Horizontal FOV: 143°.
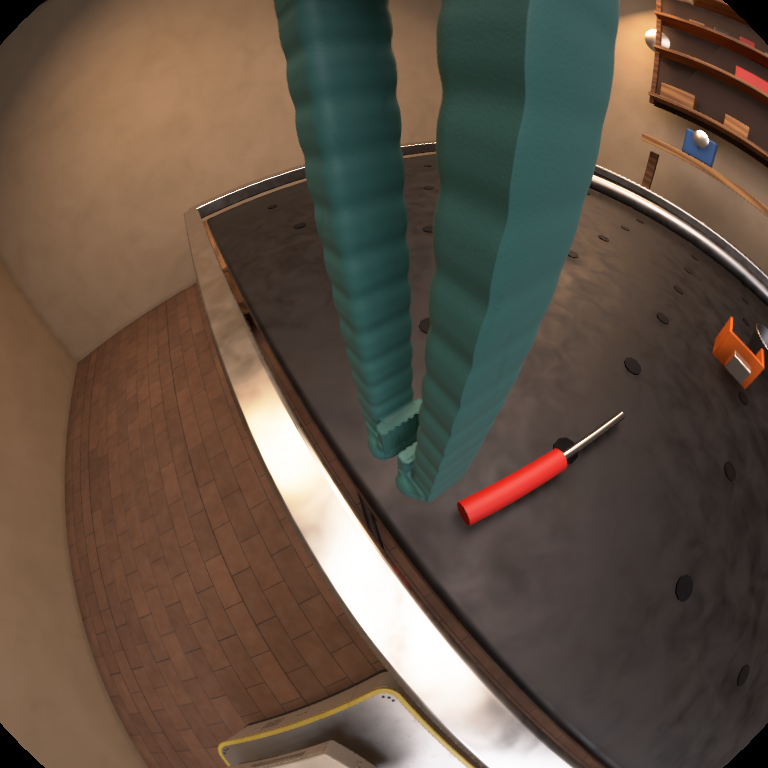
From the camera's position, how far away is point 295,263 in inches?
24.05

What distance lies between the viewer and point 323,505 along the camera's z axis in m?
0.258

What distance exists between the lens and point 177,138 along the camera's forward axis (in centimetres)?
135.3

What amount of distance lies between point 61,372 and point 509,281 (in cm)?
305.8

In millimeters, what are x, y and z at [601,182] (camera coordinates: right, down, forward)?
(926, -858, 883)

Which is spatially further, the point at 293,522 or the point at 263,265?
the point at 263,265

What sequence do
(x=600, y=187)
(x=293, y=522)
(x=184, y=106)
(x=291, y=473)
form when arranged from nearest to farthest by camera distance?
(x=293, y=522)
(x=291, y=473)
(x=600, y=187)
(x=184, y=106)

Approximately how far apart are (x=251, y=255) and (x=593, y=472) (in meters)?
0.800

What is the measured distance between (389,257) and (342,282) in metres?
0.022

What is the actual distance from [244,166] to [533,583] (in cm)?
278.0

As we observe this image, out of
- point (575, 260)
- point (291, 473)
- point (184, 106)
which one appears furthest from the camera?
point (184, 106)

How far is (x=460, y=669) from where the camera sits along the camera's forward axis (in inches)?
6.43

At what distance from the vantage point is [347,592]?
0.211m

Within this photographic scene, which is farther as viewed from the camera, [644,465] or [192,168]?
[192,168]

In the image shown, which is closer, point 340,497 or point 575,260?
point 340,497

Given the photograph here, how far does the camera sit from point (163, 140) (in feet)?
4.251

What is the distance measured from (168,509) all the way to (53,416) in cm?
141.7

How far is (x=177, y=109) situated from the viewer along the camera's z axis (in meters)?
1.187

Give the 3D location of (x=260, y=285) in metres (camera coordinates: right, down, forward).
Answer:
(-0.251, -0.200, 0.572)

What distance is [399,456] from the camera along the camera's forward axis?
183 millimetres

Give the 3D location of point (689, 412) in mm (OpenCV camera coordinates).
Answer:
(501, 47, 328)

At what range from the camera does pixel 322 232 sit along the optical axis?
11.1cm

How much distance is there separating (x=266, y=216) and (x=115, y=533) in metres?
1.634
